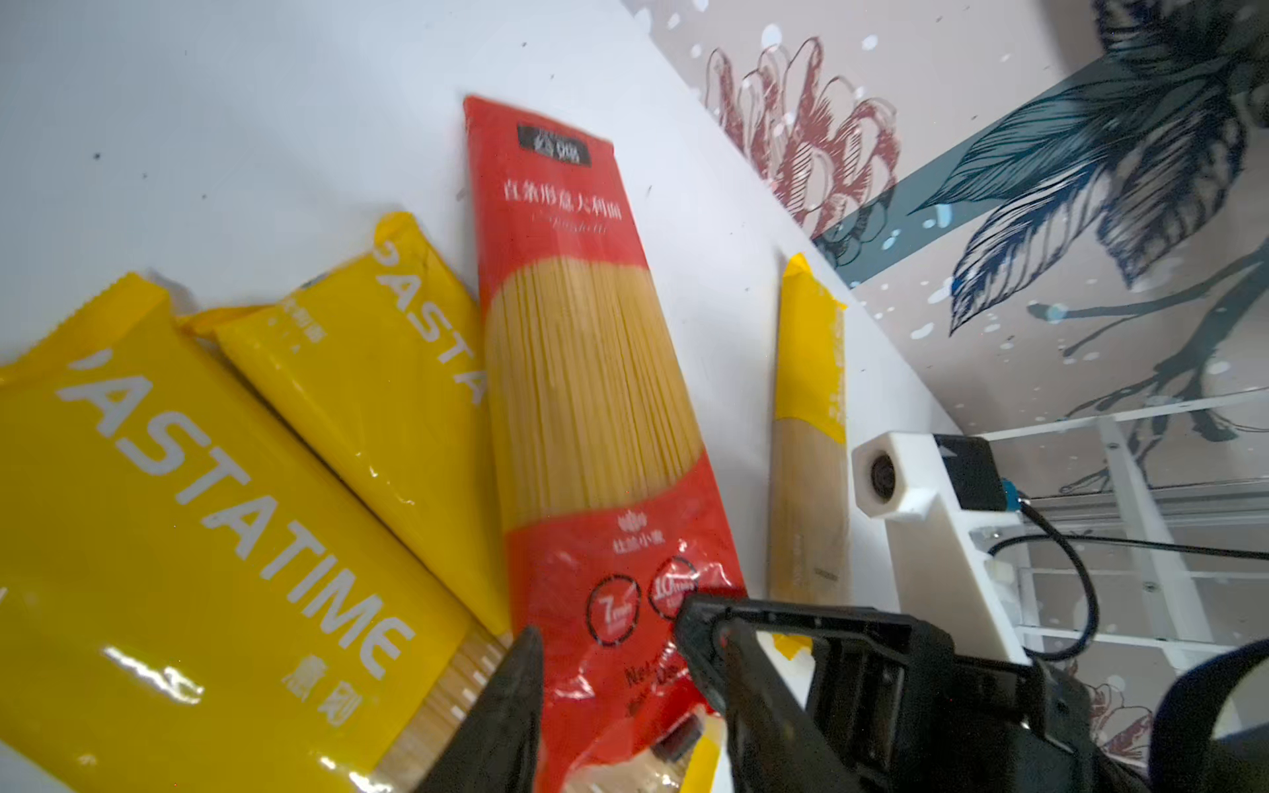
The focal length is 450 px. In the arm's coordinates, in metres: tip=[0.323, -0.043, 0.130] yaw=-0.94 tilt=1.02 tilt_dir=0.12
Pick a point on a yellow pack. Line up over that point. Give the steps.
Yellow pack: at (363, 356)
Where the gripper would land: (460, 613)
Gap right in the image ≈ -0.048 m
Gap up in the image ≈ 0.083 m
Image right, in the arm's axes = (cos(yaw), sin(yaw)) = (cos(-0.94), sin(-0.94)) = (0.590, -0.808)
Image up, in the arm's axes = (-sin(yaw), cos(yaw)) = (0.808, 0.590)
Move = gap right * image right + gap up * image up = -0.048 * (0.590, -0.808) + 0.083 * (0.808, 0.590) = (0.039, 0.088) m
New position = tip + move = (0.323, -0.043) + (0.039, 0.088) = (0.362, 0.045) m
Distance to move = sqrt(0.039^2 + 0.088^2) = 0.096 m
Already lined up (within 0.02 m)? 0.096 >= 0.02, so no
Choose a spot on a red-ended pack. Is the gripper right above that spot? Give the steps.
Red-ended pack: at (615, 521)
Where the gripper would land: (460, 613)
Gap right in the image ≈ 0.038 m
Gap up in the image ≈ 0.029 m
Image right, in the arm's axes = (cos(yaw), sin(yaw)) = (cos(-0.94), sin(-0.94)) = (0.590, -0.808)
Image up, in the arm's axes = (-sin(yaw), cos(yaw)) = (0.808, 0.590)
Move = gap right * image right + gap up * image up = 0.038 * (0.590, -0.808) + 0.029 * (0.808, 0.590) = (0.046, -0.014) m
New position = tip + move = (0.323, -0.043) + (0.046, -0.014) = (0.369, -0.057) m
Distance to move = sqrt(0.046^2 + (-0.014)^2) = 0.048 m
Lined up (within 0.02 m)? 0.048 >= 0.02, so no
